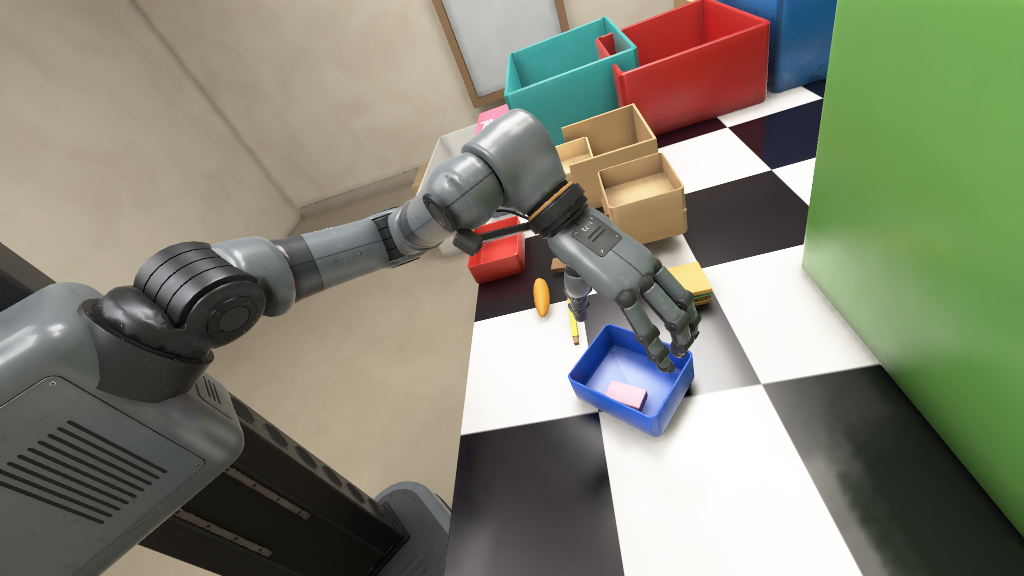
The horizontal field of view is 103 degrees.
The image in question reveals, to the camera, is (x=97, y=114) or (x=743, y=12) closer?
(x=743, y=12)

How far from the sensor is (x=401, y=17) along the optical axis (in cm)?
269.5

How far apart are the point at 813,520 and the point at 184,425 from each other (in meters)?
0.651

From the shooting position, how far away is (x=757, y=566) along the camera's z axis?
0.391 meters

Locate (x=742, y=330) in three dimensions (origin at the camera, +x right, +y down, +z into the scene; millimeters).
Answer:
(325, 60, 580)

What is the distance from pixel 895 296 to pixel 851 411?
135 mm

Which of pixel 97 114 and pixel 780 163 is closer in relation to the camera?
pixel 780 163

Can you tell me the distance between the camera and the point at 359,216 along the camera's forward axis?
326.3 cm

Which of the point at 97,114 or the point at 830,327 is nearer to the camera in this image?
the point at 830,327

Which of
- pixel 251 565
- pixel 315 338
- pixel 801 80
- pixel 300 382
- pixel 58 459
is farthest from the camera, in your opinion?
pixel 315 338

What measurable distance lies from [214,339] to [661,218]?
64.0 cm

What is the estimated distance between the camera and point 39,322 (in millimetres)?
363

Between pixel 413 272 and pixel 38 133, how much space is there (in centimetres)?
192.7

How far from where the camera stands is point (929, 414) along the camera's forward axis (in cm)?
42.0

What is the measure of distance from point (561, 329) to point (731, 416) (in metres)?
0.282

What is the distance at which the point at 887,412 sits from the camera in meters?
0.448

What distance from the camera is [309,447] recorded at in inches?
65.00

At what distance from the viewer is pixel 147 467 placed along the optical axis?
0.427 meters

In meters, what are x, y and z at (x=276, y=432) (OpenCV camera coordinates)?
(-0.445, 0.273, 0.779)

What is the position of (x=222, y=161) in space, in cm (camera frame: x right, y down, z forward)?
(-213.9, -93.4, 304.2)

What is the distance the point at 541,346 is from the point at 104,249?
8.827 feet

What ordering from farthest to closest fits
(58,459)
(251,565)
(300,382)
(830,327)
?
1. (300,382)
2. (251,565)
3. (830,327)
4. (58,459)

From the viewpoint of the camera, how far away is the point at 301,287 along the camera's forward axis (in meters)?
0.536
